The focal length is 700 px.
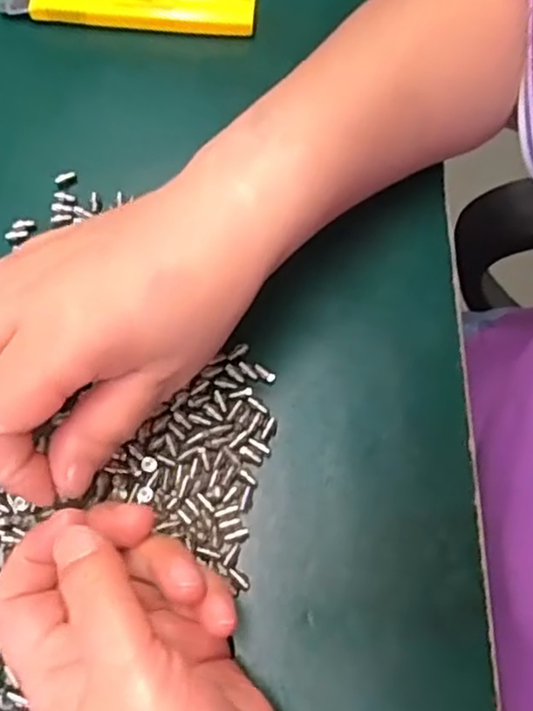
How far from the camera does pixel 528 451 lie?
0.955 ft

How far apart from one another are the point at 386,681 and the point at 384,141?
20.7 cm

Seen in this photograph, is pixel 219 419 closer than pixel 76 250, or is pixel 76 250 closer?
pixel 76 250

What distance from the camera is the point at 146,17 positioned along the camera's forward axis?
0.365 meters

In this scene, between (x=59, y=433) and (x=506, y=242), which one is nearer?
(x=59, y=433)

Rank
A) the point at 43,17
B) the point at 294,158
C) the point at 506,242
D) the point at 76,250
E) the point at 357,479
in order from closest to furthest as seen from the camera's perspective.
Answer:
the point at 76,250
the point at 294,158
the point at 357,479
the point at 43,17
the point at 506,242

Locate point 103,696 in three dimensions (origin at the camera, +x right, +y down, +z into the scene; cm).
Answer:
(-4.5, 9.4, 18.6)

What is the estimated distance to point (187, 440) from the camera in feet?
0.940

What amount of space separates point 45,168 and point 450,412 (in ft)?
1.738

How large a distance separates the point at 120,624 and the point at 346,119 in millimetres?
194

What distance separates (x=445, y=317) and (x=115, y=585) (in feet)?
0.606

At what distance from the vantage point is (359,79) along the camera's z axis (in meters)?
0.279

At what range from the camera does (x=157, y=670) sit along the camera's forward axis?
193mm

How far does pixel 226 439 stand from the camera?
0.942 ft

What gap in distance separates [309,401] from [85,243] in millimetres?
119

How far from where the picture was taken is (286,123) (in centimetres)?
26.4

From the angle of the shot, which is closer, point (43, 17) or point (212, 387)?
point (212, 387)

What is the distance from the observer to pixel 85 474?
0.235 m

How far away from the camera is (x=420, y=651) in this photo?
0.261 m

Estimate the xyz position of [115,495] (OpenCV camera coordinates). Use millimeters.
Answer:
(-60, 56, 275)

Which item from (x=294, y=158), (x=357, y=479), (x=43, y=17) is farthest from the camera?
(x=43, y=17)

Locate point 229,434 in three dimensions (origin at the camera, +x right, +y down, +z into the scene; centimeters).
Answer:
(-1.5, 3.3, 28.8)

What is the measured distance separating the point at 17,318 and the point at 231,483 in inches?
4.35
